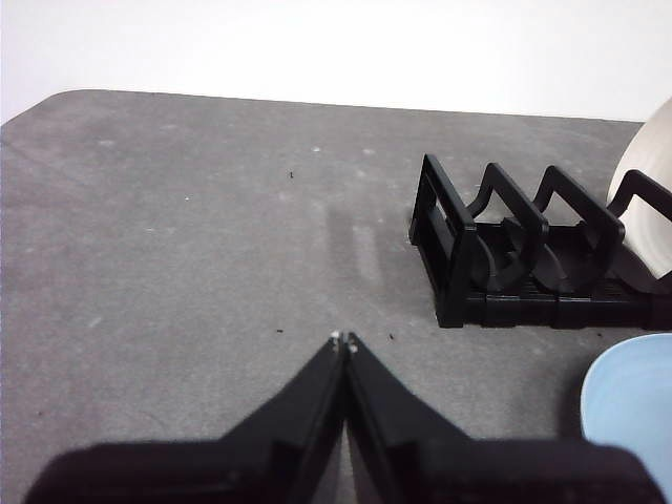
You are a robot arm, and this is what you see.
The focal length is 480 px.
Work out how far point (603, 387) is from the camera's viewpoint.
27.3 cm.
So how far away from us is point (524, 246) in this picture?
31.4 cm.
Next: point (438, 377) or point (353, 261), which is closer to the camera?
Point (438, 377).
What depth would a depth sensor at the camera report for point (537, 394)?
28.5 cm.
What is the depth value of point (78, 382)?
26.3 cm.
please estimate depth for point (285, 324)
31.5 cm.
